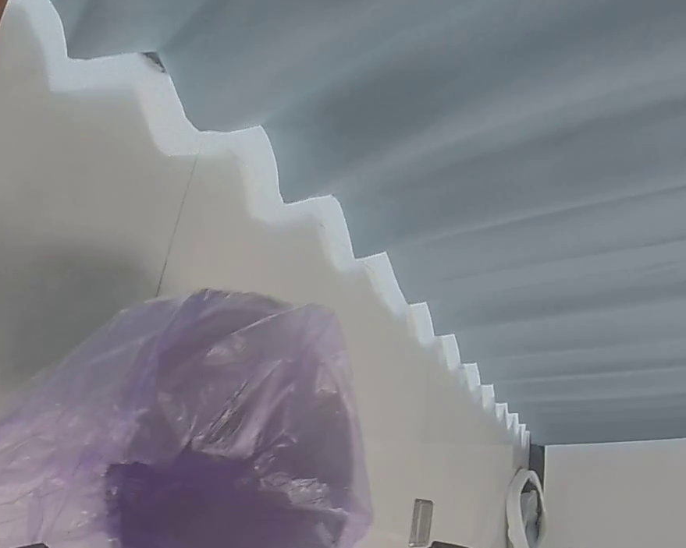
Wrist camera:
Question: Could you estimate how far the spot at (122, 86) is from the camera, in centimeters?
Answer: 49.5 cm

Question: Is the spot at (411, 109) set back farther from the camera than the spot at (460, 417)?
Answer: no

Question: Please give distance of the spot at (290, 12) from the spot at (377, 128). (Unit: centimeters)
Answer: 22.2 cm

Question: Depth of the spot at (514, 212) from the viewer, in centimeters?
Answer: 71.2 cm

Question: Compute the depth of the spot at (538, 256) in camera coordinates. (Unit: centimeters)
Answer: 81.7 cm

Question: Report the depth difference of the spot at (377, 128) with respect to the spot at (290, 12). (Unit: centimeters)
Answer: 17.0 cm

Question: If you stretched a string from the spot at (122, 86) straight to the spot at (411, 109), how long would it be, in centimeters?
Answer: 40.9 cm

Question: From the spot at (460, 417), how far is the spot at (538, 256), in centimeters?
Answer: 58.0 cm

